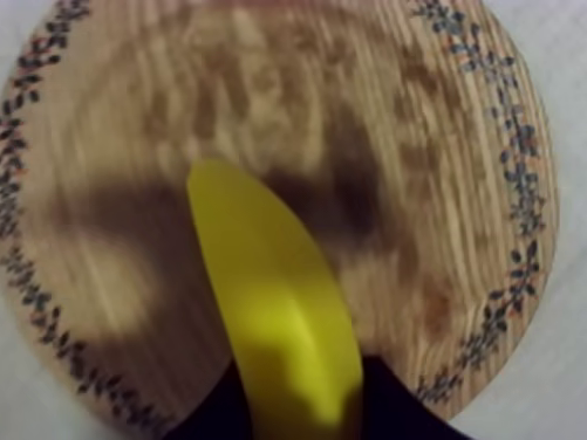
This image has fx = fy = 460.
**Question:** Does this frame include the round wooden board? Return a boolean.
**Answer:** true

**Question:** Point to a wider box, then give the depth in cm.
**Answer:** not in view

